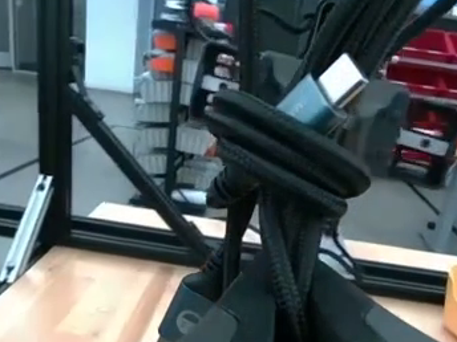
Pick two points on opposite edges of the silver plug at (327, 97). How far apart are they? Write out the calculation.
Actual size ≈ 1.4 cm
Endpoints: (302, 123), (356, 69)
Size in pixels = √((356 − 302)² + (123 − 69)²) = 76 px
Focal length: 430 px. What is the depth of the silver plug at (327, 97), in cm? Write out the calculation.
Distance from the camera = focal length × actual size / size in pixels = 430 × 1.4 / 76 = 7.9 cm
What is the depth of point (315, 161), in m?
0.08
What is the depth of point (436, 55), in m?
3.89
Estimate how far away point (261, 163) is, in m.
0.08
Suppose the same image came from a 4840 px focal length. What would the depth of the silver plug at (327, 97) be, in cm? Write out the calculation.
Distance from the camera = focal length × actual size / size in pixels = 4840 × 1.4 / 76 = 89.2 cm
